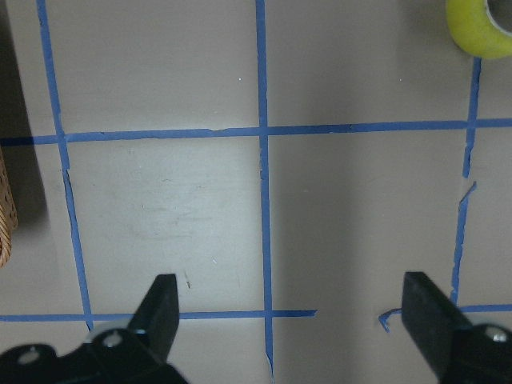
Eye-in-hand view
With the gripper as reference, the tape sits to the right.
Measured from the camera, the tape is 36.3 cm away.
